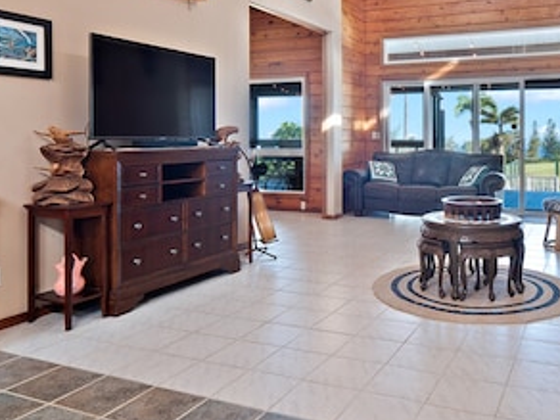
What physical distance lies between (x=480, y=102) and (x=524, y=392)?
6223 millimetres

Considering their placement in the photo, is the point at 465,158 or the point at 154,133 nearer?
the point at 154,133

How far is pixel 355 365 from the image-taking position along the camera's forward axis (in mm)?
2720

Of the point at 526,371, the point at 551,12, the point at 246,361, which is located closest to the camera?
the point at 526,371

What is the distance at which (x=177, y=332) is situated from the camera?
11.2 ft

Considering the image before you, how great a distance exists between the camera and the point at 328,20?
704 centimetres

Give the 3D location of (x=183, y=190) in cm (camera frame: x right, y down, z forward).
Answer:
(-69, -17, 440)

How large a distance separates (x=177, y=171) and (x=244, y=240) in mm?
1526

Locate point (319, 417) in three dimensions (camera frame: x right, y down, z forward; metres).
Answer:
(0.19, 0.84, 2.27)

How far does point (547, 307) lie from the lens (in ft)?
10.7

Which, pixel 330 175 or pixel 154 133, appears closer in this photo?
pixel 154 133

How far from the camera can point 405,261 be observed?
483 cm

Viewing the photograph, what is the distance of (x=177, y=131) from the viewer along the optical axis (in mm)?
4428

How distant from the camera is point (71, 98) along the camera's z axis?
157 inches

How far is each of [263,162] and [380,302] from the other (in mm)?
5395

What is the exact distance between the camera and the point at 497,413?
212 centimetres

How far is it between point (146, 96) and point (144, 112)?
0.38 ft

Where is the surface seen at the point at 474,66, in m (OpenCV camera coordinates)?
(3.02, -2.23, 7.52)

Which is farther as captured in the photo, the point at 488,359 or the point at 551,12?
the point at 551,12

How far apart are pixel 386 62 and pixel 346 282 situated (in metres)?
5.22

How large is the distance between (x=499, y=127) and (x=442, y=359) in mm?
5762

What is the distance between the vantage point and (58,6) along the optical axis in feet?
12.6

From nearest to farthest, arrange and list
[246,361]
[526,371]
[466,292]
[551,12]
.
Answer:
[526,371] < [246,361] < [466,292] < [551,12]
